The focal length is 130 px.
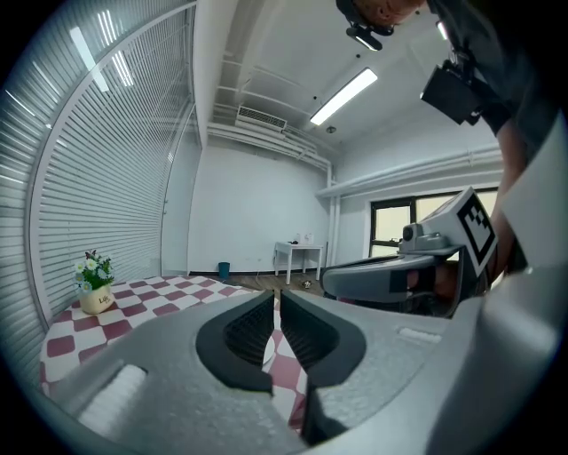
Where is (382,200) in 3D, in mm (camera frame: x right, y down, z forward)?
(2182, -551, 2448)

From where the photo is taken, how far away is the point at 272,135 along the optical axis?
231.0 cm

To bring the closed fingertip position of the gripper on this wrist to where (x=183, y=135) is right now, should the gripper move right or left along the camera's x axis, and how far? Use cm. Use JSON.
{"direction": "left", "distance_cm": 105.5}

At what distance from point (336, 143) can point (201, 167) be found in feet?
10.546

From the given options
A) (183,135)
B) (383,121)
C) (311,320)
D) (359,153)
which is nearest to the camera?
(311,320)

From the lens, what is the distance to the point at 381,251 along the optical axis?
2.443m

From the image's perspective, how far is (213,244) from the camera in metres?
2.335

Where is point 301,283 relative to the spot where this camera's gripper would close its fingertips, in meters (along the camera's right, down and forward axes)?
(0.386, 1.060, 2.377)

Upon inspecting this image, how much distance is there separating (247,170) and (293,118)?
1.495m

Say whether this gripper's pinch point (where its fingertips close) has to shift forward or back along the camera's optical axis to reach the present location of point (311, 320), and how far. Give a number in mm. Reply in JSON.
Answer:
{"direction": "back", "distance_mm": 33}

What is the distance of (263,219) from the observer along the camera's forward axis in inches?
109.84

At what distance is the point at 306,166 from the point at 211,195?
2.415 m

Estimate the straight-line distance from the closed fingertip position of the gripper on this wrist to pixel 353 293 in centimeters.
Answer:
5.3

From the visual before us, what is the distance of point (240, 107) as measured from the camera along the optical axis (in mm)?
1706

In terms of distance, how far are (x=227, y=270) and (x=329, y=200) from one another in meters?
3.105

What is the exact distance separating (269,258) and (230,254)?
2.721 ft

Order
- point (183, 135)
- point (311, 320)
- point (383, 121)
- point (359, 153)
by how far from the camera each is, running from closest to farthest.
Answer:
point (311, 320)
point (183, 135)
point (383, 121)
point (359, 153)

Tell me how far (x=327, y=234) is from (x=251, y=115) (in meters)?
3.249

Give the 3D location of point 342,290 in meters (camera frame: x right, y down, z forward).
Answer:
(0.050, 0.053, 0.099)

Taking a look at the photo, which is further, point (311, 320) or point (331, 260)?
point (331, 260)

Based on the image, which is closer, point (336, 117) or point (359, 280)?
point (359, 280)

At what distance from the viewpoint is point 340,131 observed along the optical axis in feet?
8.481

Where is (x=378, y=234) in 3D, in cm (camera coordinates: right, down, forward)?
(213.6, 17.7, 256.5)

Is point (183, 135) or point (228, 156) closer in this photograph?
point (183, 135)

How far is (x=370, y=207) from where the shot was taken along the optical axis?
2.687 metres

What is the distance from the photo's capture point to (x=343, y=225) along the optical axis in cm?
316.8

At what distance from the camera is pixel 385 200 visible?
240.7 cm
